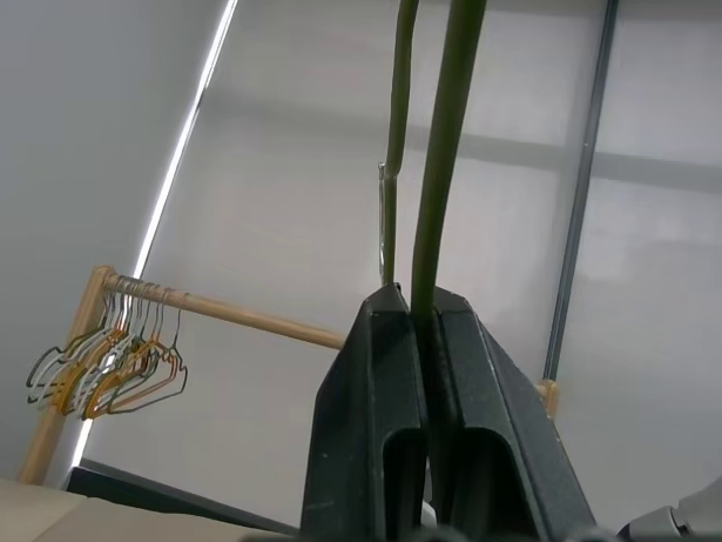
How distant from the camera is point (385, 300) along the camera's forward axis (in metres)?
0.080

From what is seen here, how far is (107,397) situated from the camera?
2.230 feet

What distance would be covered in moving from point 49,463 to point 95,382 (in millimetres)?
199

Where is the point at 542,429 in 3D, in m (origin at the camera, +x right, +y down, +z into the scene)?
(0.025, 0.022, 0.063)

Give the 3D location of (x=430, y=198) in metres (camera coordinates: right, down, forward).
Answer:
(0.010, -0.011, 0.070)

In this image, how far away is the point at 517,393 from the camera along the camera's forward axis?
0.218 feet

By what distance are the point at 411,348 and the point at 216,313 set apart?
2.470 feet

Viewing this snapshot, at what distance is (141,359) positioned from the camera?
75.9 cm

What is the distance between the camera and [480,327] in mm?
74

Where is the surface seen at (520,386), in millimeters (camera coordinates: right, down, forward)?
(23, 17, 67)

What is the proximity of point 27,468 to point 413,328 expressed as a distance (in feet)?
2.886

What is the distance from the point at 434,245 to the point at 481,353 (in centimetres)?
1.8

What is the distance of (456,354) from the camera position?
0.069m

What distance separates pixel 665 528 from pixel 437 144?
1.330 feet

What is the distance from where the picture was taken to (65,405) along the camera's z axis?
61.8 centimetres

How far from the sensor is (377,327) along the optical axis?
7.3cm

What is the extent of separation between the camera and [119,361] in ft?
2.345

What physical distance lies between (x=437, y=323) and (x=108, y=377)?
0.715m
